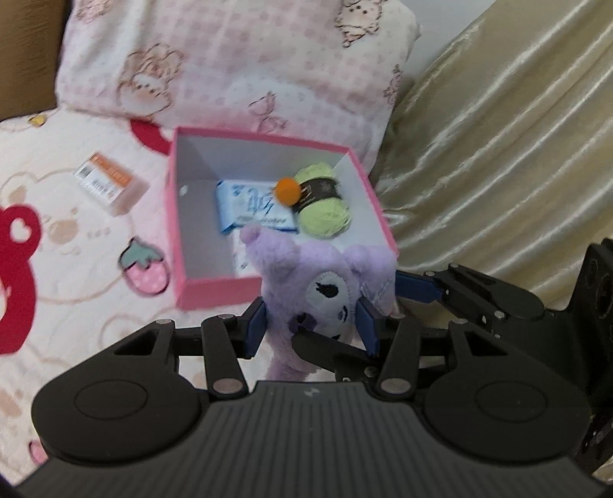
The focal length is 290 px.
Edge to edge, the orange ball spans 4.0 centimetres.
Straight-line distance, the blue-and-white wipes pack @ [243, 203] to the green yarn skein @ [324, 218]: 12.1 centimetres.
